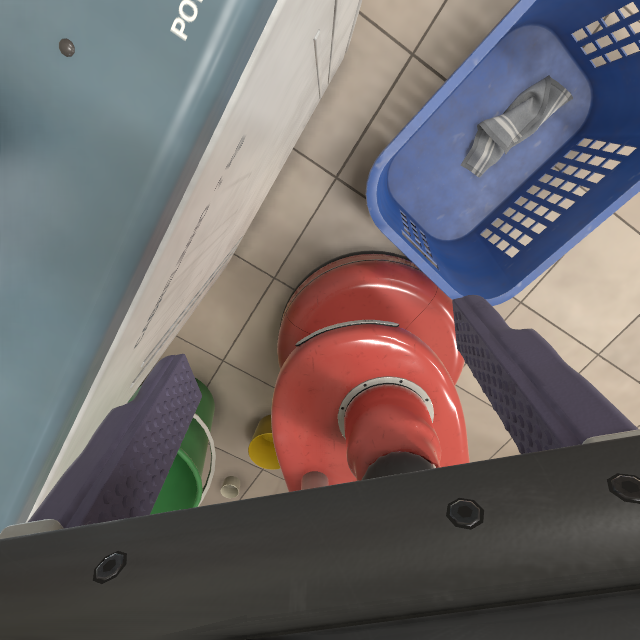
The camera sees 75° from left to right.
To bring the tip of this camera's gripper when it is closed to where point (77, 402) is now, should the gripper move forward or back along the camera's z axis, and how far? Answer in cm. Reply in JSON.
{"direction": "forward", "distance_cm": 7.6}

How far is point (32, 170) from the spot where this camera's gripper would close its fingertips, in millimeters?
134

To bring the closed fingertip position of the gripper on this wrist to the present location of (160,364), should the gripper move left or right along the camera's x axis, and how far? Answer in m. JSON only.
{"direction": "left", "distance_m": 0.056}

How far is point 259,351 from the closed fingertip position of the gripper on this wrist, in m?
1.061

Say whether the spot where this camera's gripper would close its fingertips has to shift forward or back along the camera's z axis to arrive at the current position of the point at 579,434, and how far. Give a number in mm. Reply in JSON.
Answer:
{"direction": "back", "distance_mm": 75}

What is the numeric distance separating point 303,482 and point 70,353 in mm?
643

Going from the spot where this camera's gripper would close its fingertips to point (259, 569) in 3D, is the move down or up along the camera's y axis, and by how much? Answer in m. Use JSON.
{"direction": "down", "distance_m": 0.021}

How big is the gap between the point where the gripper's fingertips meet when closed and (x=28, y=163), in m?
0.135

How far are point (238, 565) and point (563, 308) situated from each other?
4.183 feet

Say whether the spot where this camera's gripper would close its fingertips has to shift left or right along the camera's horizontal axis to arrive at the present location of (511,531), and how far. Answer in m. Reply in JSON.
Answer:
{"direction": "right", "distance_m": 0.024}

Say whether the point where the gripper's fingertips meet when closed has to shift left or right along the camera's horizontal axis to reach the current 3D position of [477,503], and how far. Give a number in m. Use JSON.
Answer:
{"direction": "right", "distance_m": 0.021}

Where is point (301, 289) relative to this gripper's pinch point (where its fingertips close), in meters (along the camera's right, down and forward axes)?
(-0.045, -0.086, 0.866)

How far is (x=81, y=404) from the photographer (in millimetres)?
242

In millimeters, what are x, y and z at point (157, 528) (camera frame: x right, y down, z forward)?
(-25, 32, 64)

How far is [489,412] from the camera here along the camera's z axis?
127.7 centimetres

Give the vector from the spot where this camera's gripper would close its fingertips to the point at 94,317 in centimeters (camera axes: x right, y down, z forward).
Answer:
(-10.4, -1.2, 3.8)

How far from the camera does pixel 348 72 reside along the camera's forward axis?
910 mm

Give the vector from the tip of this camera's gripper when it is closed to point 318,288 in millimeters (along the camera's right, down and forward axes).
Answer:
(-3, -84, 806)

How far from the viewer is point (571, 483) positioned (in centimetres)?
5.5

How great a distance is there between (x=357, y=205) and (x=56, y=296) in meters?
0.908
